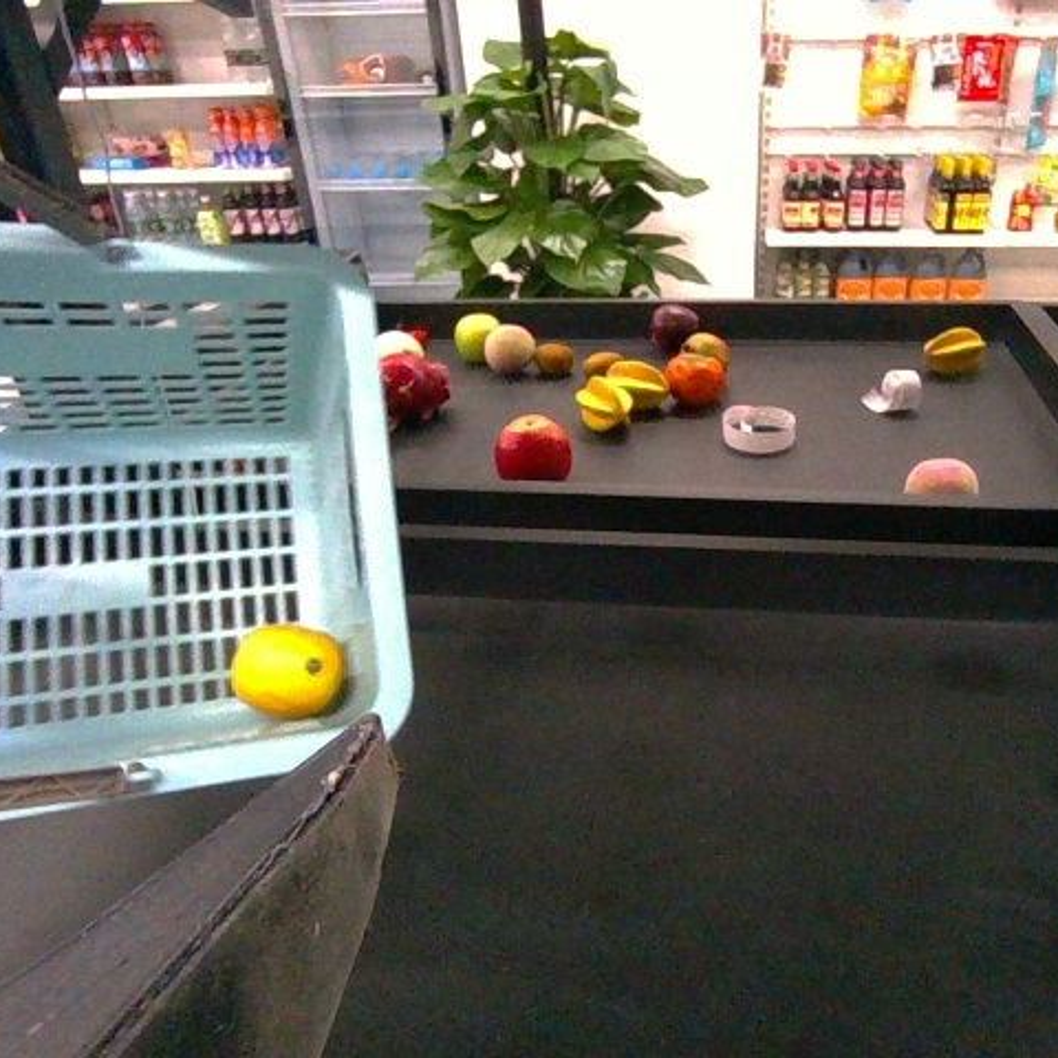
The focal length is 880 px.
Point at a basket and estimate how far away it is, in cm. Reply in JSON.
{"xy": [155, 505], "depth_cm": 58.4}
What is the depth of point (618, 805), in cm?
64.3
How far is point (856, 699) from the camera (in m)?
0.73
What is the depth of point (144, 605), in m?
0.56
